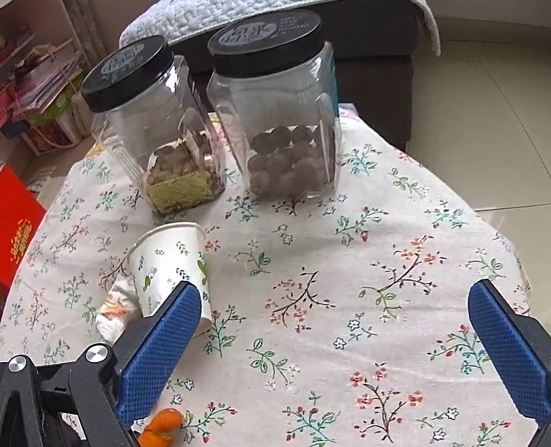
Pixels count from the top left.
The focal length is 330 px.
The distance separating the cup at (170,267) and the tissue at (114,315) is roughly 82 mm.
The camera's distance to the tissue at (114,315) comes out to 262 mm.
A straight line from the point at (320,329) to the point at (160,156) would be 207 mm long.
